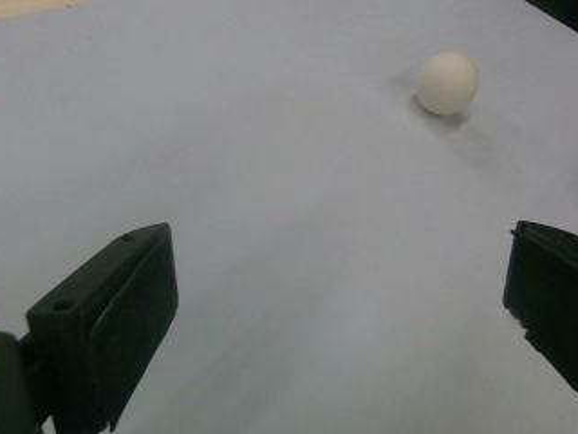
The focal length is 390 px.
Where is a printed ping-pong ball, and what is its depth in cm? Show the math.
Location: (448, 76)
Edge pixels: (447, 53), (447, 114)
Apparent span = 114 − 53 = 61 px
Physical span ≈ 3.8 cm
Depth = focal length × physical span ÷ apparent span = 390 × 3.8 ÷ 61 = 24.3 cm
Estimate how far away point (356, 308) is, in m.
0.179
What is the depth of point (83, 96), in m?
0.216
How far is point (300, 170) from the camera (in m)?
0.217
